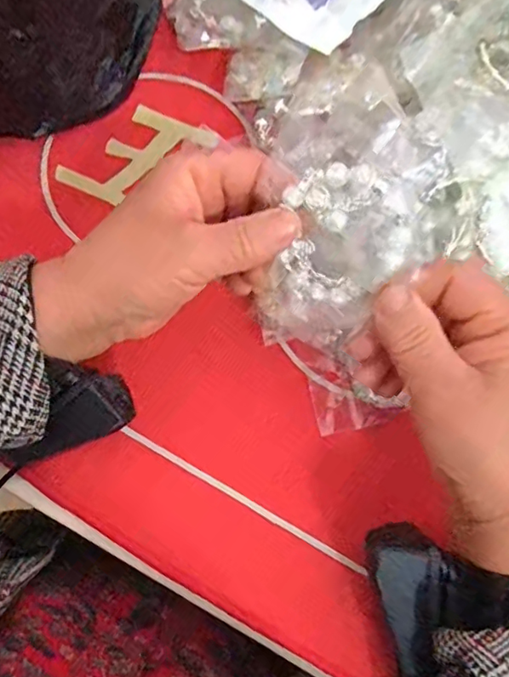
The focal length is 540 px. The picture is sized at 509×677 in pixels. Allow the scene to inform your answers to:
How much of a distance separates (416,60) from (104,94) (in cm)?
18.4

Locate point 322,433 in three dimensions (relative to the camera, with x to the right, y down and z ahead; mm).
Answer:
(38, 57, 316)

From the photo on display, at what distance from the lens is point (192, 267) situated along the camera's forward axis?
24.0 cm

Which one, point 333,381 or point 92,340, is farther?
point 333,381

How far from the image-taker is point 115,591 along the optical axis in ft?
0.98

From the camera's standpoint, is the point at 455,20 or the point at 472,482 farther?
the point at 455,20

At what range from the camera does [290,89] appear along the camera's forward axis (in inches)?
14.12

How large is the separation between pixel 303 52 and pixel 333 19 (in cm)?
2.4

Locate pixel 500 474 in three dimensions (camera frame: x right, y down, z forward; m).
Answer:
(0.102, 0.059, 0.238)

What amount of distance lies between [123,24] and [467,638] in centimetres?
36.8

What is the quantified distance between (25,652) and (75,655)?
29 millimetres

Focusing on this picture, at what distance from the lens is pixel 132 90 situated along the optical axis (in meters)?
0.37

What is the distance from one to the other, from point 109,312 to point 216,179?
7.6 cm

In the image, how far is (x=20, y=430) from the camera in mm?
239

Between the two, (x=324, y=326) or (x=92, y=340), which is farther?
(x=324, y=326)

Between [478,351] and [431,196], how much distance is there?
0.384 feet

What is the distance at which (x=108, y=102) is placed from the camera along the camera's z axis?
0.36 metres

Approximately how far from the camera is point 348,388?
1.079 ft

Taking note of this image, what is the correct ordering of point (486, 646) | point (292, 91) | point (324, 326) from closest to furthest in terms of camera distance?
1. point (486, 646)
2. point (324, 326)
3. point (292, 91)

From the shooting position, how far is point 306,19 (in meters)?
0.36

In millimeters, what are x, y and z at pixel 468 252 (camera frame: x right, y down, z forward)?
(116, -45, 327)

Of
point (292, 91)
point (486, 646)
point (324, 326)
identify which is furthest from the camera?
point (292, 91)

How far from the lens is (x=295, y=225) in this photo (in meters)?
0.25
